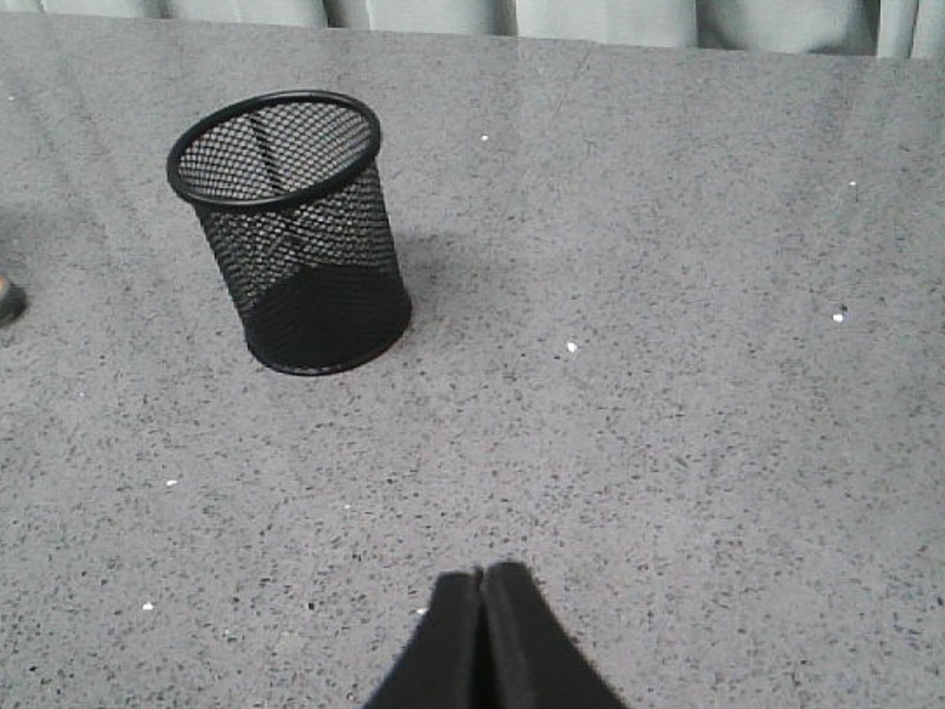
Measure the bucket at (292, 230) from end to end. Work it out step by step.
Physical size ≈ 12.4 cm
Endpoints: (264, 96), (312, 374)
Size in the image = sqrt((312 - 264)^2 + (374 - 96)^2) = 282 px
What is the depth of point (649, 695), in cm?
27.5
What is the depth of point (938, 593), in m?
0.290
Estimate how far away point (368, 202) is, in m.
0.353
